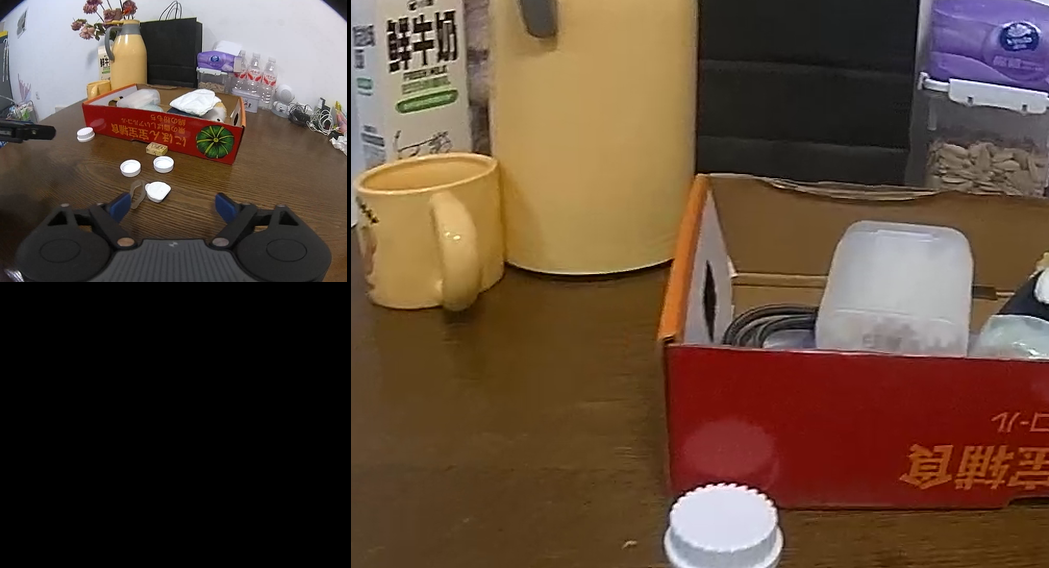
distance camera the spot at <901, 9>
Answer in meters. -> 0.563m
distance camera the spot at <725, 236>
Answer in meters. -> 0.479m
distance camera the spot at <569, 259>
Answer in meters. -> 0.497m
